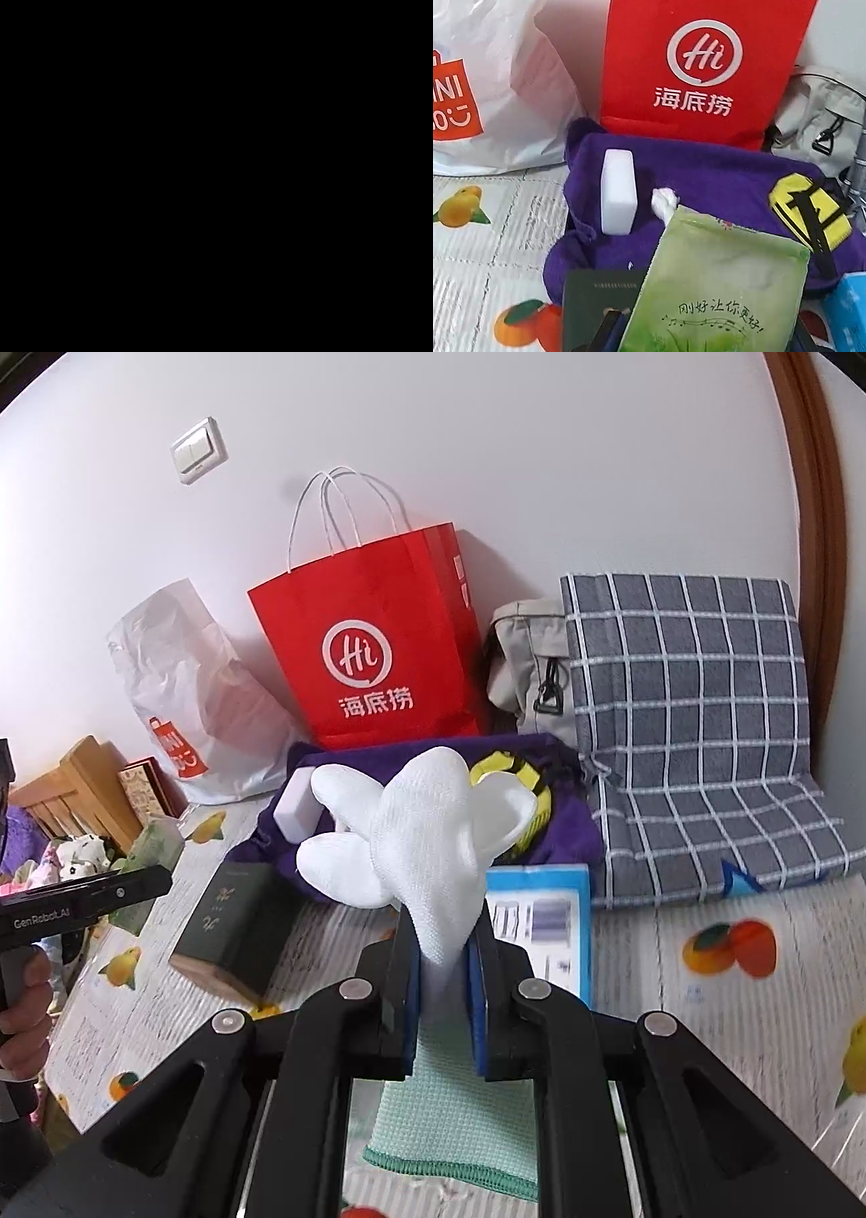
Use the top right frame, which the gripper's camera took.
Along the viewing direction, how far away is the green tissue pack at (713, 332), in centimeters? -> 8.9
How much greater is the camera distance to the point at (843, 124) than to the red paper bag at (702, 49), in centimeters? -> 5.5
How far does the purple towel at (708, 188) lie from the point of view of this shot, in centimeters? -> 39.6
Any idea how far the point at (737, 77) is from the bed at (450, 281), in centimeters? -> 38.9
